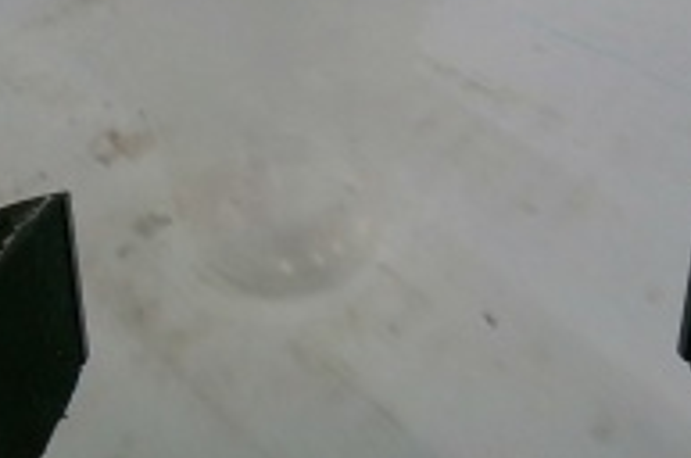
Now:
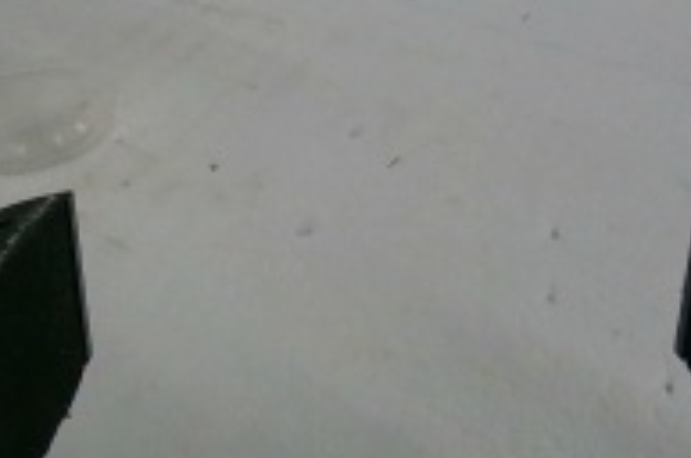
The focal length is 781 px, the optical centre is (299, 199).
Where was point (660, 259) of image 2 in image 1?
out of view
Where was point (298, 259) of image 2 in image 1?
out of view
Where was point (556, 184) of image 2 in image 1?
out of view
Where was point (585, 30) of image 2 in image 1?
out of view
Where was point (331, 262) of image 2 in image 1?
out of view
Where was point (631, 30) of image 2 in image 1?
out of view
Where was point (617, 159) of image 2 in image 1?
out of view
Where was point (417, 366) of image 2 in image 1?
out of view
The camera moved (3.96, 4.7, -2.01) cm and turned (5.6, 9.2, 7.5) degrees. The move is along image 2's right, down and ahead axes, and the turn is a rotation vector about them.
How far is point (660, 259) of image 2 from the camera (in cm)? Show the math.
Match in image 1: out of view, so can't triangulate
Estimated depth ≈ 16.8 cm
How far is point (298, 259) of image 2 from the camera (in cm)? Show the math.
Match in image 1: out of view, so can't triangulate
Estimated depth ≈ 16.8 cm
